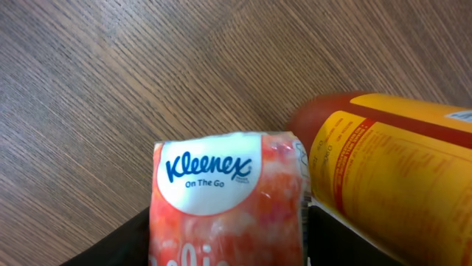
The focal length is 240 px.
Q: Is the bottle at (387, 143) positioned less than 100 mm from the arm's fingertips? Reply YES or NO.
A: YES
